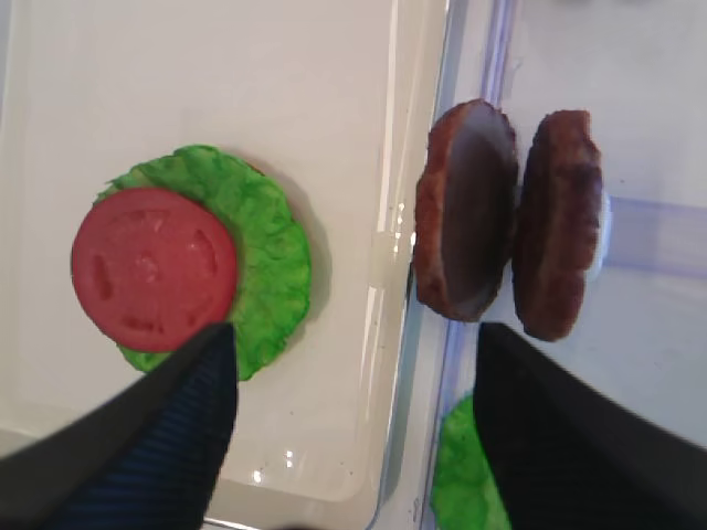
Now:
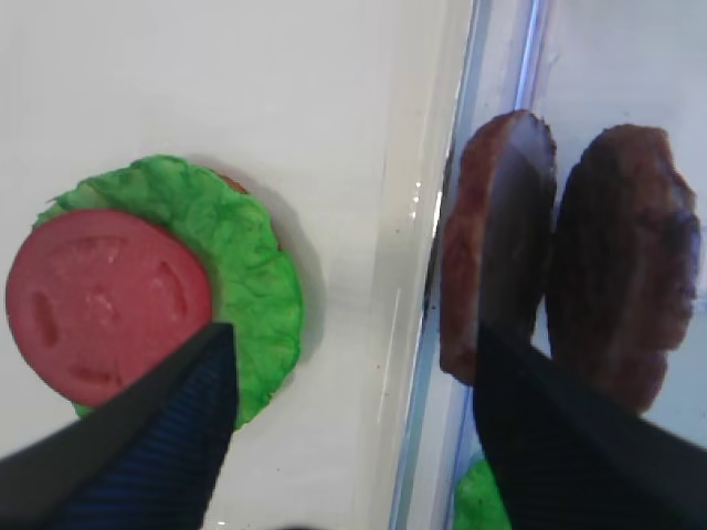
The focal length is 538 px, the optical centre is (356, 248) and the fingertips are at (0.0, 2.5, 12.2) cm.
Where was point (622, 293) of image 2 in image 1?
[548, 229]
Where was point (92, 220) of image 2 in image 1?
[141, 196]
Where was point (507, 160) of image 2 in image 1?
[464, 134]
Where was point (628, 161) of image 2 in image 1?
[555, 133]
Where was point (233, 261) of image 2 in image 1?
[255, 229]
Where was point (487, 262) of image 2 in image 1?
[449, 210]
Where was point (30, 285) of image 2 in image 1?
[91, 250]
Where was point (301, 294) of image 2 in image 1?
[309, 257]
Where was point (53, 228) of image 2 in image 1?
[110, 203]
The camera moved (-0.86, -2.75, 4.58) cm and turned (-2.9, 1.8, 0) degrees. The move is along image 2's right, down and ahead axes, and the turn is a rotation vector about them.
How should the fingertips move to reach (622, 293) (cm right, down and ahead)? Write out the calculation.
Same point in image 1: (548, 229)
Lens distortion: small
With the camera's turn undone = (548, 229) rotated by (2.9, -1.8, 0) degrees = (530, 202)
Disparity in x = 530 - 622 = -92 px
Pixels from centre = 530 - 356 = 174 px
Depth = (focal length * move right - pixels from centre * move ahead) / disparity = (538 * (-0.86) - 174 * 4.58) / (-92) = (-462.68 - 796.92) / (-92) = -1259.6 / (-92) = 13.7 cm
Right of the camera = (x - centre x) * depth / focal length = (622 - 356) * 13.7 / 538 = 6.8 cm
Down from the camera = (y - centre y) * depth / focal length = (293 - 248) * 13.7 / 538 = 1.1 cm
Offset = (right, down, depth) - fingertips = (6.8, 1.1, 13.7) - (0.0, 2.5, 12.2) = (6.8, -1.4, 1.5) cm
Between the fingers? no
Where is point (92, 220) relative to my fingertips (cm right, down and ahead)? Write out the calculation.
Same point in image 1: (141, 196)
Lens distortion: small
With the camera's turn undone = (141, 196) rotated by (2.9, -1.8, 0) degrees = (120, 167)
Disparity in y = 167 - 220 = -53 px
Pixels from centre = 167 - 248 = -81 px
Depth = (focal length * move down - pixels from centre * move ahead) / disparity = (538 * (-2.75) - (-81) * 4.58) / (-53) = (-1479.5 - (-370.98)) / (-53) = -1108.52 / (-53) = 20.9 cm
Right of the camera = (x - centre x) * depth / focal length = (92 - 356) * 20.9 / 538 = -10.3 cm
Down from the camera = (y - centre y) * depth / focal length = (220 - 248) * 20.9 / 538 = -1.1 cm
Offset = (right, down, depth) - fingertips = (-10.3, -1.1, 20.9) - (0.0, 2.5, 12.2) = (-10.3, -3.6, 8.7) cm
Between the fingers? no
